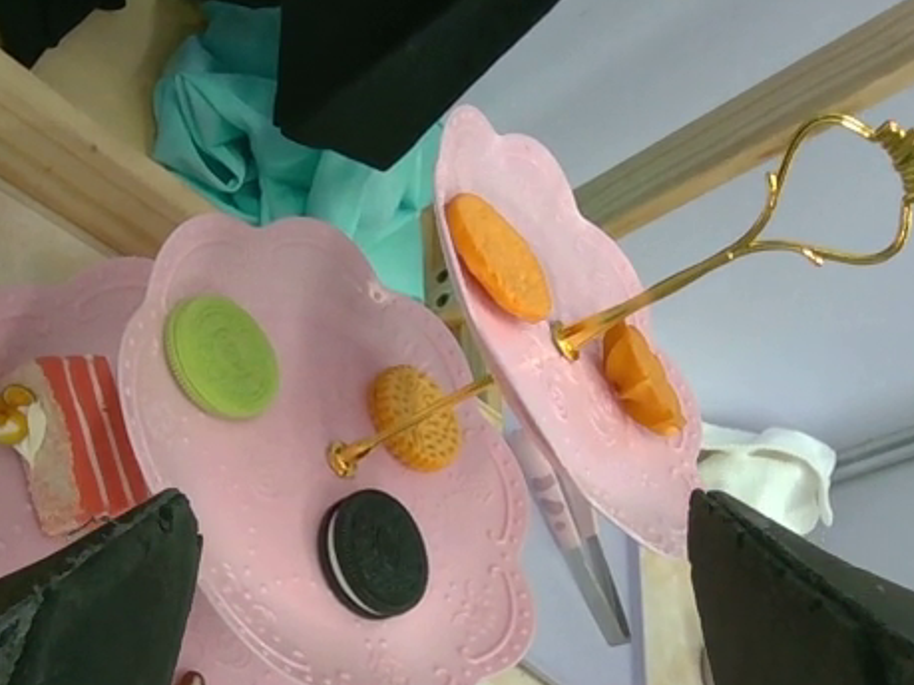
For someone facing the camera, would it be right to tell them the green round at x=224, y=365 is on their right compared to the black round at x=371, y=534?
yes
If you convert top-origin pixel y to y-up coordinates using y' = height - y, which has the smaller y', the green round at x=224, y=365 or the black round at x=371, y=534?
the black round
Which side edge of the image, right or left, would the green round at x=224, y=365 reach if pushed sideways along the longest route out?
right
